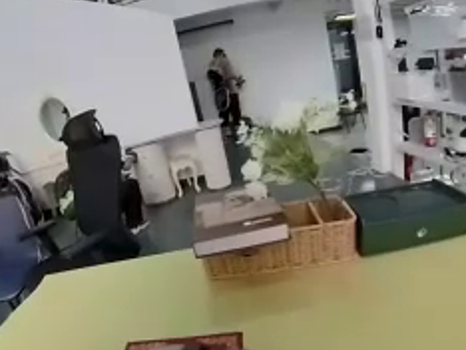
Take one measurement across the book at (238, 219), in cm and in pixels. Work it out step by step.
Physical size ≈ 15.3 cm
Opposite edges: (196, 227), (282, 212)
Size in pixels = √((282 − 196)² + (227 − 212)²) = 87 px
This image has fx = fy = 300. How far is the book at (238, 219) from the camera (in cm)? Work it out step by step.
Distance from the camera = focal length × physical size ÷ size in pixels = 300 × 15.3 ÷ 87 = 52.8 cm
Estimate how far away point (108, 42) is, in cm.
318.6
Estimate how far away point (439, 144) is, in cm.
204.0
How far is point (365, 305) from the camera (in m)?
0.435
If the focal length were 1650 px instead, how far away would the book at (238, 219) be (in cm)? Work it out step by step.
Distance from the camera = focal length × physical size ÷ size in pixels = 1650 × 15.3 ÷ 87 = 290.2 cm
